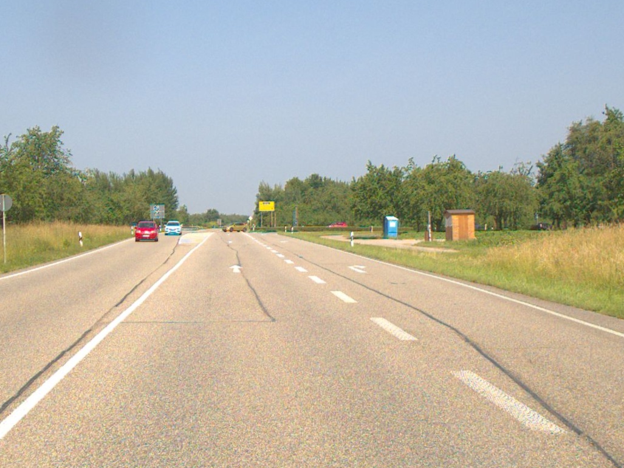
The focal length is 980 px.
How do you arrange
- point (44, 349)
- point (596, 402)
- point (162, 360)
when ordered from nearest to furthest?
point (596, 402) → point (162, 360) → point (44, 349)

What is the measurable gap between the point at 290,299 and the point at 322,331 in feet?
20.6

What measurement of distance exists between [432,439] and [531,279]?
18863 millimetres

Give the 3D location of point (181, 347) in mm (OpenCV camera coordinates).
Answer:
(-1658, 1380, 12382)

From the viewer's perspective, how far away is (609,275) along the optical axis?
2272cm

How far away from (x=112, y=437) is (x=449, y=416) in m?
2.80

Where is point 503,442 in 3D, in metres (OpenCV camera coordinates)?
(1.37, 1.43, 7.16)

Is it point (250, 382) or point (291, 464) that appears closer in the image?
point (291, 464)

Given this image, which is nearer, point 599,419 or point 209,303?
point 599,419

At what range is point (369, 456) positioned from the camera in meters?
6.58

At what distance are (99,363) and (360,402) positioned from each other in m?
3.59

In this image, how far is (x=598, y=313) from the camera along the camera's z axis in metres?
17.4

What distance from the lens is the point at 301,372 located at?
34.2 ft

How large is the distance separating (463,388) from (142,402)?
10.0 feet

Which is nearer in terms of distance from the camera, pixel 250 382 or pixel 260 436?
pixel 260 436

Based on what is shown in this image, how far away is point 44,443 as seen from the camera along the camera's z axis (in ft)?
22.8

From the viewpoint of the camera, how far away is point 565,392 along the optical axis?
30.3ft

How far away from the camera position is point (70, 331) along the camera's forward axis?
46.5 feet

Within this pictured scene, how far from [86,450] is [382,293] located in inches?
615

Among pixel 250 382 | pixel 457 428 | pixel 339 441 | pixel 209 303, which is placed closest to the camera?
pixel 339 441

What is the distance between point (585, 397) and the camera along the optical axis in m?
8.98

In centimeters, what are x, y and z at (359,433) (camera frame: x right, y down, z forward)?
(36, 143, 745)

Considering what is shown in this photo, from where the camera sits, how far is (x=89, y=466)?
6262 mm
